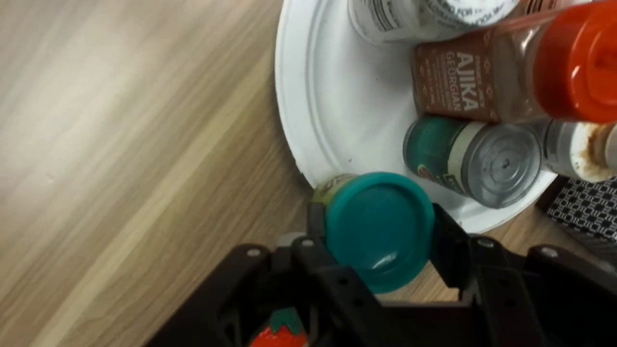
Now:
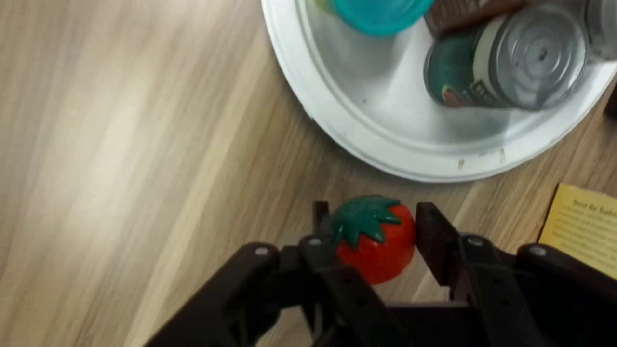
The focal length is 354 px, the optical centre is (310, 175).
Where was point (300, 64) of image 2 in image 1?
[293, 104]
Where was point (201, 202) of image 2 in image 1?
[161, 205]
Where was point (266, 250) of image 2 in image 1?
on the gripper
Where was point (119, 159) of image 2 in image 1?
[87, 144]
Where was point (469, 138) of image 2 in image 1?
hidden
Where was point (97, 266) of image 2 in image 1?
[34, 245]
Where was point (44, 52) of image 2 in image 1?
[36, 19]
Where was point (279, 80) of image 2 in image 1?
[269, 109]
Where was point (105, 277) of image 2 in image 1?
[40, 258]
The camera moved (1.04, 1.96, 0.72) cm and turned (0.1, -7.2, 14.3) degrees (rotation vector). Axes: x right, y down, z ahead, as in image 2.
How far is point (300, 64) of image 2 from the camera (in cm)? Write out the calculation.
Match in image 1: (293, 104)
Lens distortion: small
With the camera's turn undone = (293, 104) rotated by (-0.1, 7.2, -14.3) degrees = (320, 106)
Shift in y = 106 − 64 = 42 px
Pixels from centre = 106 − 175 = -69 px
Depth = (focal length × move down − pixels from centre × move ahead) / shift = (354 × 1.96 − (-69) × 0.72) / 42 = (693.84 − (-49.68)) / 42 = 743.52 / 42 = 17.7 cm
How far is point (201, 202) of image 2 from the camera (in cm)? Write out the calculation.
Match in image 1: (161, 205)
Lens distortion: small
With the camera's turn undone = (161, 205) rotated by (-0.1, 7.2, -14.3) degrees = (222, 233)
Shift in y = 233 − 202 = 31 px
Pixels from centre = 233 − 175 = 58 px
Depth = (focal length × move down − pixels from centre × move ahead) / shift = (354 × 1.96 − 58 × 0.72) / 31 = (693.84 − 41.76) / 31 = 652.08 / 31 = 21.0 cm
